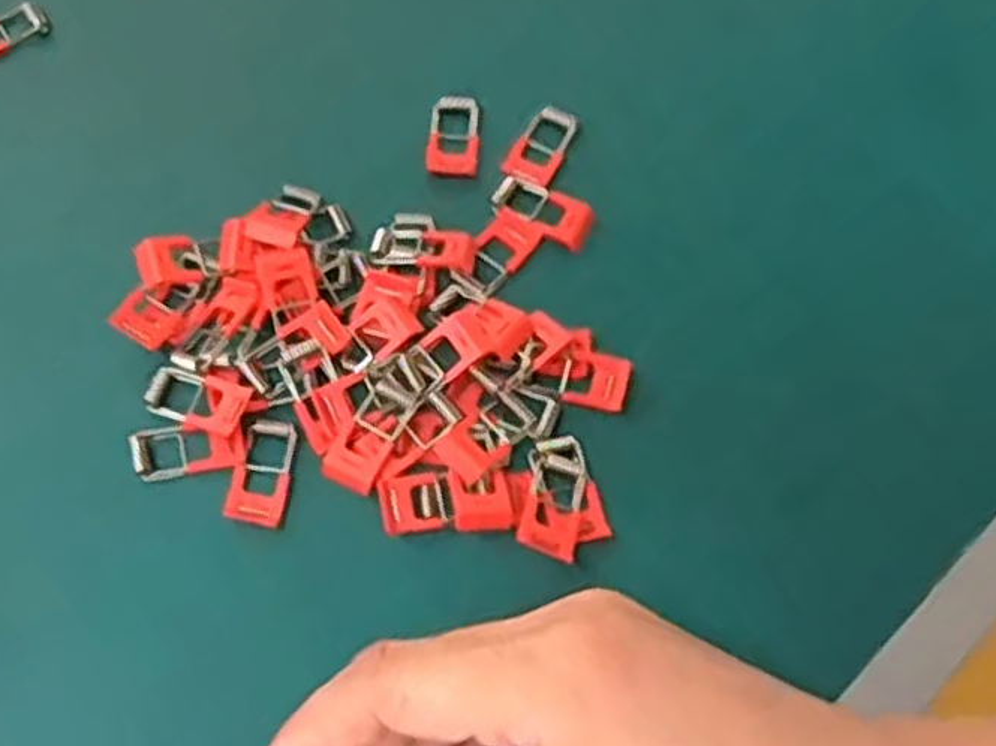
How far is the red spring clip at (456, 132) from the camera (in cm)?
39.4
